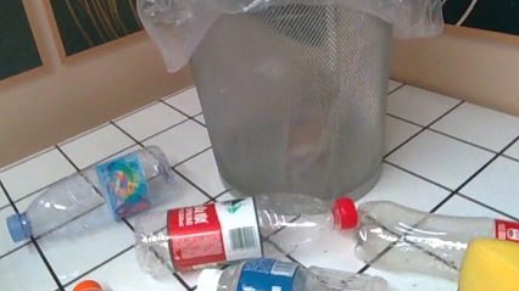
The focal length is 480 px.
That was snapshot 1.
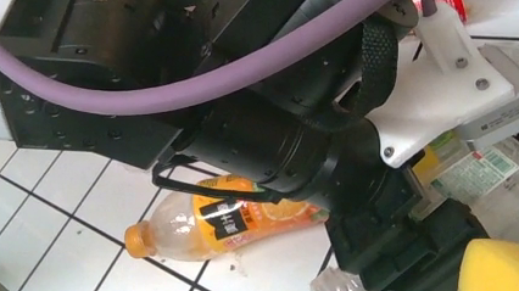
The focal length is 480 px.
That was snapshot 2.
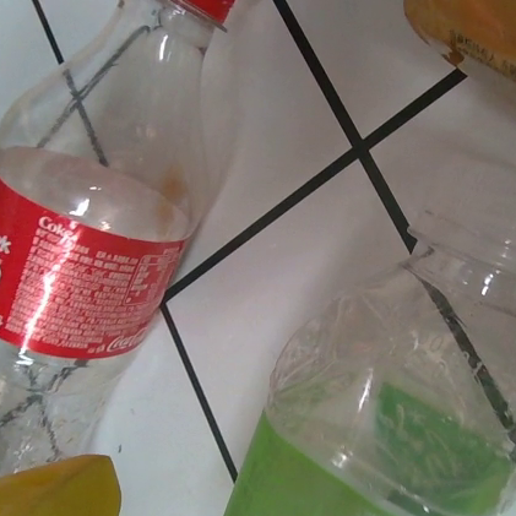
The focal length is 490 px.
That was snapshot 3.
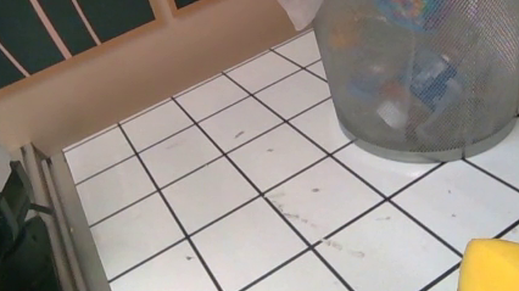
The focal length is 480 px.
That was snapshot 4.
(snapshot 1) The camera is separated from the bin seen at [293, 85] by 47.9 cm.
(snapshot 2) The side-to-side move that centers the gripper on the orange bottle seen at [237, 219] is 1.7 cm to the right.
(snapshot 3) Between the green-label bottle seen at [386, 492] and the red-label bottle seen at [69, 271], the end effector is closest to the green-label bottle.
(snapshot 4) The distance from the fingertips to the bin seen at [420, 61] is 42.1 cm.
